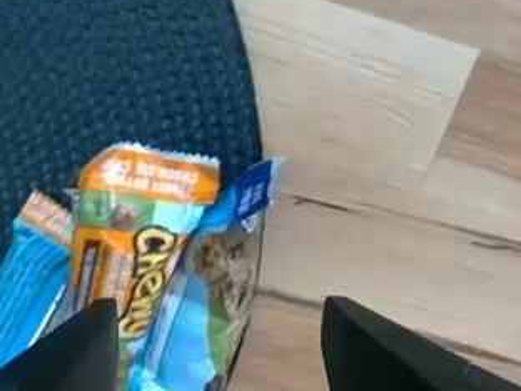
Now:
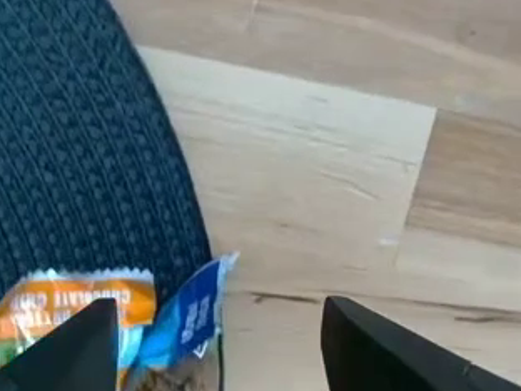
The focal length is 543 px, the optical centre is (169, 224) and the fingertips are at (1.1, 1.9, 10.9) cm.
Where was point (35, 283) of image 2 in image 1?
[123, 151]
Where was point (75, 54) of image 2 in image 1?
out of view
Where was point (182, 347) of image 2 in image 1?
[238, 218]
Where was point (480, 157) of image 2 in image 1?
[513, 99]
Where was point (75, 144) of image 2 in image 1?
[161, 49]
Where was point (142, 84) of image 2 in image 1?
[223, 3]
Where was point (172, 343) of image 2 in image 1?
[230, 215]
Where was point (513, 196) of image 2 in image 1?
out of view
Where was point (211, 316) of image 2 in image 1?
[264, 196]
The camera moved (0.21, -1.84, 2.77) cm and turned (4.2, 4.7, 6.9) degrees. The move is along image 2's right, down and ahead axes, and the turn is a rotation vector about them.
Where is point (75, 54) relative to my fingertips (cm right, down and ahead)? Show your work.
Match in image 1: out of view, so can't triangulate
Estimated depth ~ 13.0 cm
Right of the camera = (x - centre x) * depth / focal length = (75 - 169) * 13.0 / 543 = -2.3 cm
Down from the camera = (y - centre y) * depth / focal length = (54 - 224) * 13.0 / 543 = -4.1 cm
Offset = (right, down, depth) - fingertips = (-2.3, -4.1, 13.0) - (1.1, 1.9, 10.9) = (-3.4, -6.0, 2.1) cm
Between the fingers? no
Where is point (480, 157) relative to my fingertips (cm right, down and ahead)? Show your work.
Match in image 1: (513, 99)
Lens distortion: small
Without the rotation = (513, 99) rotated by (-4.2, -4.7, -6.9) degrees = (435, 110)
Disparity in y = 110 - 157 = -47 px
Pixels from centre = 110 - 224 = -114 px
Depth = (focal length * move down - pixels from centre * move ahead) / disparity = (543 * (-1.84) - (-114) * 2.77) / (-47) = (-999.12 - (-315.78)) / (-47) = -683.34 / (-47) = 14.5 cm
Right of the camera = (x - centre x) * depth / focal length = (480 - 169) * 14.5 / 543 = 8.3 cm
Down from the camera = (y - centre y) * depth / focal length = (157 - 224) * 14.5 / 543 = -1.8 cm
Offset = (right, down, depth) - fingertips = (8.3, -1.8, 14.5) - (1.1, 1.9, 10.9) = (7.2, -3.7, 3.6) cm
Between the fingers? no
